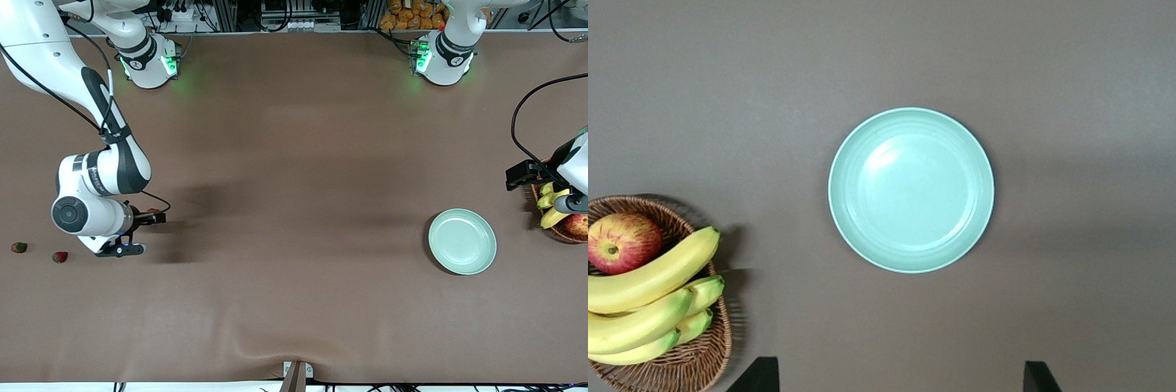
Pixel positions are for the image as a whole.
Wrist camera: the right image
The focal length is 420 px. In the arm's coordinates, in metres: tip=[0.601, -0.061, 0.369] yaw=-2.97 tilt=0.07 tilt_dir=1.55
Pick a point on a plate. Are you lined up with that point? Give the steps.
Plate: at (911, 190)
Going straight down, the gripper lands at: (923, 231)
Error right in the picture ≈ -0.015 m
Error up in the picture ≈ 0.051 m
Picture right, in the arm's axes = (cos(yaw), sin(yaw)) = (cos(-2.97), sin(-2.97)) = (-0.985, -0.171)
Picture up, in the arm's axes = (-sin(yaw), cos(yaw)) = (0.171, -0.985)
Move = error right × picture right + error up × picture up = -0.015 × (-0.985, -0.171) + 0.051 × (0.171, -0.985) = (0.023, -0.048) m
New position = tip + move = (0.601, -0.061) + (0.023, -0.048) = (0.624, -0.109) m
Distance to move = √(0.023² + (-0.048)²) = 0.053 m
Lined up (within 0.02 m)? 0.053 ≥ 0.02, so no
